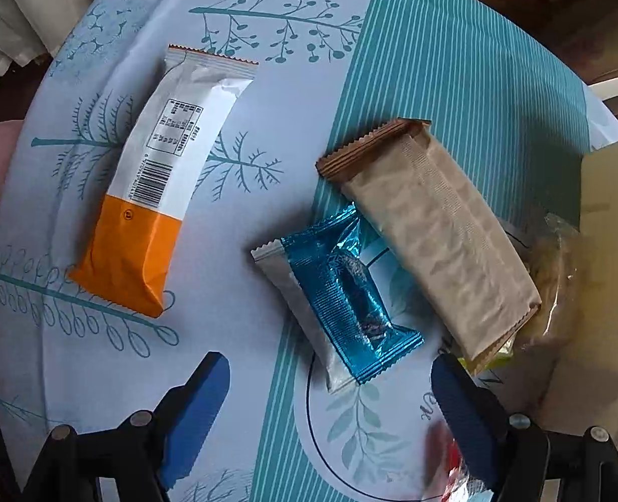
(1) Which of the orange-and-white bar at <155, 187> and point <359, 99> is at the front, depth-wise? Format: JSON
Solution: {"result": "orange-and-white bar at <155, 187>"}
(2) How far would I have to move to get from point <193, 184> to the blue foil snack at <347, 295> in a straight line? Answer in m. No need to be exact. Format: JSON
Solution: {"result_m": 0.09}
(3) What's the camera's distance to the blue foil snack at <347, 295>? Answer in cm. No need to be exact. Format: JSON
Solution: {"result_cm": 13}
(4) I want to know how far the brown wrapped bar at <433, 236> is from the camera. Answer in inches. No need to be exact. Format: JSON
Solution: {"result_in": 5}
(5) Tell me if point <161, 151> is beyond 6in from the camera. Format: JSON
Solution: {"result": false}
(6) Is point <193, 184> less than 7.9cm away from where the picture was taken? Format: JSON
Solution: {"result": false}
